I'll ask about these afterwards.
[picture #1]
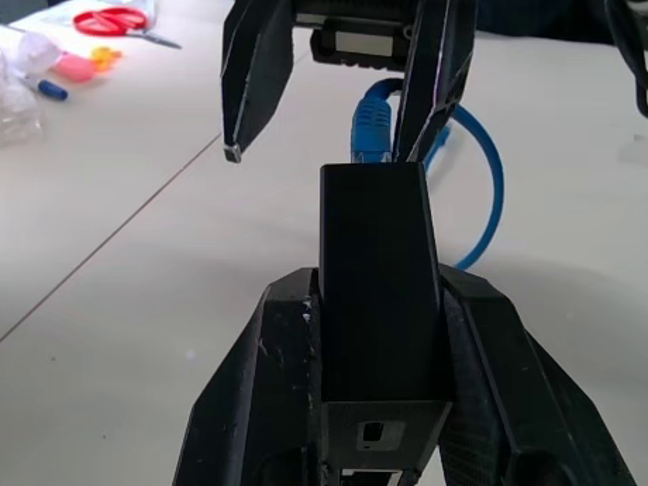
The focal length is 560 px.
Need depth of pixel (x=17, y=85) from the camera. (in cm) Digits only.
48.9
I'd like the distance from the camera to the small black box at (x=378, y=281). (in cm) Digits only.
8.4
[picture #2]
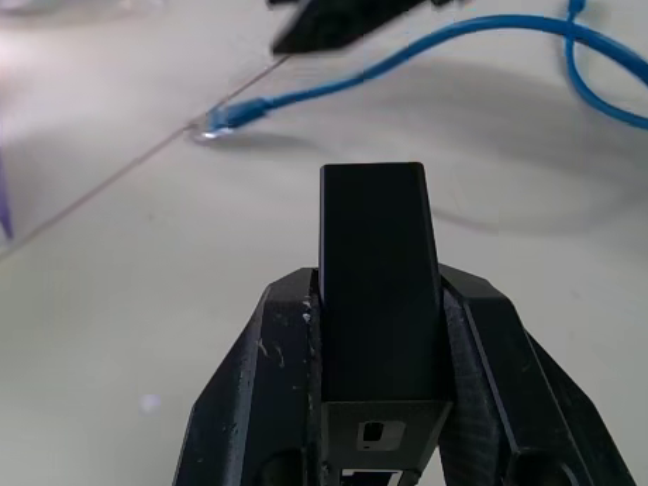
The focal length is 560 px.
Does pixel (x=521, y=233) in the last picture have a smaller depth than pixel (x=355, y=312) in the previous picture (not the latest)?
No
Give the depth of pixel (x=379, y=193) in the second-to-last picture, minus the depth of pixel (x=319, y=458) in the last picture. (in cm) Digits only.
3.4
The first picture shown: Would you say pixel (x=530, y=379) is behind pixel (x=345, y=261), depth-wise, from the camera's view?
No
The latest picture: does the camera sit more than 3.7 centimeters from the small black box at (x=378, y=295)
Yes
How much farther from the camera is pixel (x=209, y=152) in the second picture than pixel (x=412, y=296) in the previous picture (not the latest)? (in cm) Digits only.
19.7
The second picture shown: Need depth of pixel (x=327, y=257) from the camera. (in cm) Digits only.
8.8
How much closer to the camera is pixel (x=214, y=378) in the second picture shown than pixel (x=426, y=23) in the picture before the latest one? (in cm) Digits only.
7.6
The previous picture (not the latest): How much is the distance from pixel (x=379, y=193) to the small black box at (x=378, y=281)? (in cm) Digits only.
1.8
